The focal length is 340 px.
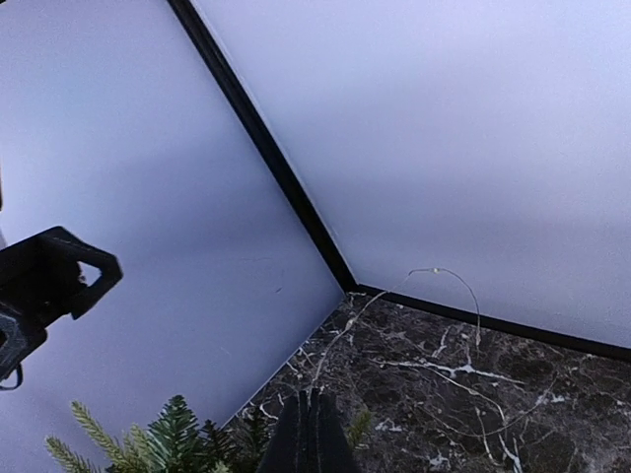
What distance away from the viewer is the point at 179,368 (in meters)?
0.612

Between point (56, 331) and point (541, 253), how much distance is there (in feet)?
2.564

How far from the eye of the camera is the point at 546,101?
27.2cm

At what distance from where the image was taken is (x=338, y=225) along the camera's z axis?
2.367ft

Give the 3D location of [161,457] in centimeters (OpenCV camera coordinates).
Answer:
(-8.9, 13.5, 16.3)

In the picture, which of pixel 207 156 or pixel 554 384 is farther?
pixel 207 156

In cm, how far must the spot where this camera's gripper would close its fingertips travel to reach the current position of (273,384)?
62.4

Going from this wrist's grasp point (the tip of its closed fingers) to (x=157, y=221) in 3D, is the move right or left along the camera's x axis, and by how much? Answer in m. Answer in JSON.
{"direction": "left", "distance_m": 0.271}

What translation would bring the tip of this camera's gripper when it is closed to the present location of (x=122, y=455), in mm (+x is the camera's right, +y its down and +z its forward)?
(-119, 89, 70)

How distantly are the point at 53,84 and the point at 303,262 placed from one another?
639mm

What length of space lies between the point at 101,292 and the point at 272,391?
0.540 meters

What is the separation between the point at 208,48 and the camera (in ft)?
1.880

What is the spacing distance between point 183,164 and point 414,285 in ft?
1.684

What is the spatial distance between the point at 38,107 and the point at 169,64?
25.8 centimetres

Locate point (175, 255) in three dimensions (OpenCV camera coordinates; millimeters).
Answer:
(-244, 35, 599)

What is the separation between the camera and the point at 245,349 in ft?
2.296

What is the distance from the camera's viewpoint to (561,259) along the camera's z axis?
14.54 inches

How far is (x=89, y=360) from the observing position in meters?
0.500

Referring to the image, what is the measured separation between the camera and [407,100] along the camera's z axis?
403 mm

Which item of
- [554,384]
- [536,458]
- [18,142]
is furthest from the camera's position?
[18,142]

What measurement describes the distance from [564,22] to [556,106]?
0.091 metres

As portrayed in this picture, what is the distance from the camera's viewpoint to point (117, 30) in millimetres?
479

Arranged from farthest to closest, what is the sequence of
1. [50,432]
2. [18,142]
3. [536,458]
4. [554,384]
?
[50,432]
[18,142]
[554,384]
[536,458]

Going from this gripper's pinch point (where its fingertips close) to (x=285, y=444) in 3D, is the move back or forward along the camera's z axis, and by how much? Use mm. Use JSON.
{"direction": "back", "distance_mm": 29}

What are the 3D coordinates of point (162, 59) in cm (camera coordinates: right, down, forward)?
(-27.4, -33.7, 54.1)

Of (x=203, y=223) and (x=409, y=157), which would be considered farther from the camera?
(x=203, y=223)

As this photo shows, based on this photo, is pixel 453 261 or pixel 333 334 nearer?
pixel 453 261
